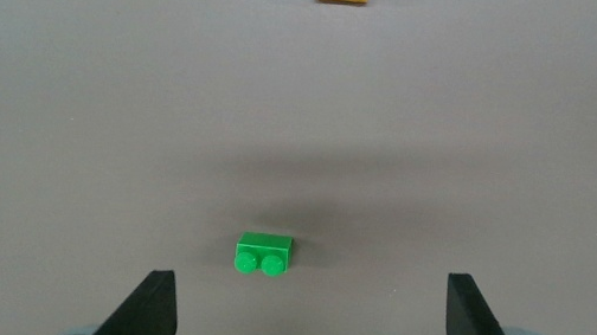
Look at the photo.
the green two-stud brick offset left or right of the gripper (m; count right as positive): -0.08
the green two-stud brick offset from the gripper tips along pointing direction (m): 0.37
